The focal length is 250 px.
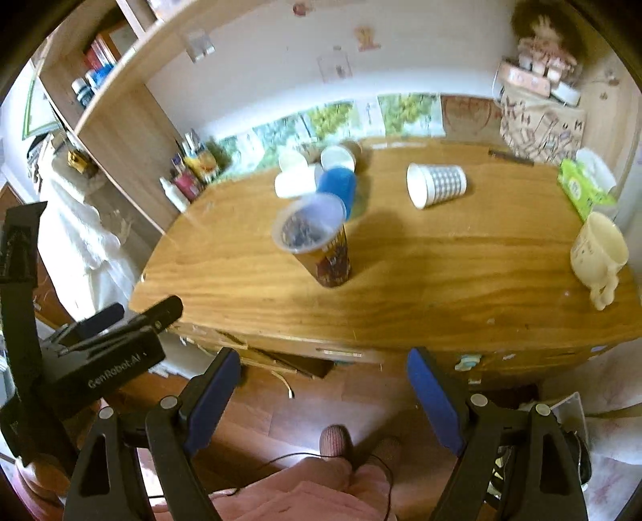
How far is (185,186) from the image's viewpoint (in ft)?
2.12

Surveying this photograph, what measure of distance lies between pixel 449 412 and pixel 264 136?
77.9 centimetres

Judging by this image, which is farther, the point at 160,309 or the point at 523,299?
the point at 523,299

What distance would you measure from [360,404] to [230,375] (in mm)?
958

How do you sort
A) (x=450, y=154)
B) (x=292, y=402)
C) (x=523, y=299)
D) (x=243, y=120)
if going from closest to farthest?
1. (x=523, y=299)
2. (x=450, y=154)
3. (x=243, y=120)
4. (x=292, y=402)

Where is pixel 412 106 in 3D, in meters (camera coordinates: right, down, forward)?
(0.217, -0.439, 0.471)

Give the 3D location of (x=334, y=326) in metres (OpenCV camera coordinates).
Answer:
(0.012, 0.057, 0.327)

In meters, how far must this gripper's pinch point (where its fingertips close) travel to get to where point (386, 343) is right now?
0.18

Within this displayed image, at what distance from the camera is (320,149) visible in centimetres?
58.2

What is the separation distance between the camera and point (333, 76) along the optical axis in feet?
1.46

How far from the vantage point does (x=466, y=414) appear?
0.07 meters

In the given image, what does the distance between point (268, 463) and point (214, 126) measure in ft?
4.40

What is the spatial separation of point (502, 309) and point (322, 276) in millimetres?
246

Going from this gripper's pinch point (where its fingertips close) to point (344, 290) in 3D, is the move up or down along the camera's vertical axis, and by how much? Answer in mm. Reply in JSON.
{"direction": "up", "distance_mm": 26}

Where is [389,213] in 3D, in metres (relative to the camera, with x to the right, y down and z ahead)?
(0.110, -0.119, 0.399)

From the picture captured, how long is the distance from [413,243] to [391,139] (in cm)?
34.7

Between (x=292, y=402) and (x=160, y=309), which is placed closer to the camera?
(x=160, y=309)

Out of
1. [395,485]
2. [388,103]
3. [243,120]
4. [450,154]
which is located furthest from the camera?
[395,485]

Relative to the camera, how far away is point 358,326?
31.6 centimetres

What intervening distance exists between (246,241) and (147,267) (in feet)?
1.24

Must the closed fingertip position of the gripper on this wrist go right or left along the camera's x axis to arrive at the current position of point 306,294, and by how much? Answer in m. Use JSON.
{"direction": "left", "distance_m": 0.029}

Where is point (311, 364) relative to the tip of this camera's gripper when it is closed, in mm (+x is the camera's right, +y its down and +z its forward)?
(-53, 274, 772)

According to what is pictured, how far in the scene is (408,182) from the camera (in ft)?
1.27

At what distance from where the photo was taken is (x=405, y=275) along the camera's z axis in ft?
1.09

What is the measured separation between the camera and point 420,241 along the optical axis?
352mm

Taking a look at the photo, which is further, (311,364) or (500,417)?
(311,364)

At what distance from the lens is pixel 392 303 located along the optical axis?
0.32 m
